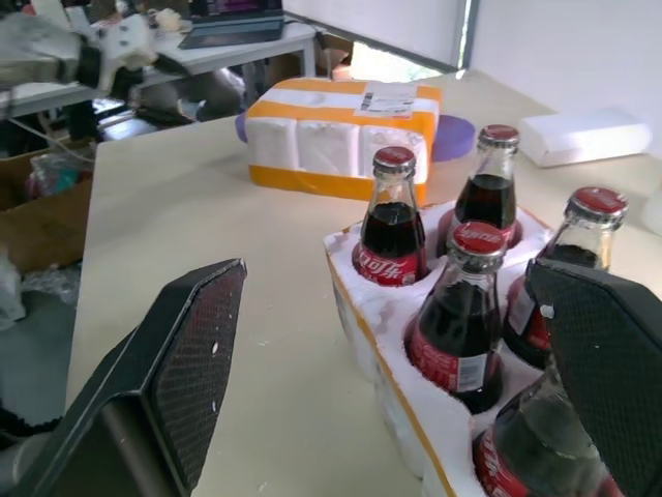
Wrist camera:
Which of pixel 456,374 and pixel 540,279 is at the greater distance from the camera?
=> pixel 456,374
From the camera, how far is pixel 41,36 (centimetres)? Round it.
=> 39
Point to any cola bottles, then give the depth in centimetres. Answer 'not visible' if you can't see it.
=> 455,300, 22 cm
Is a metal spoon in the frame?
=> nope
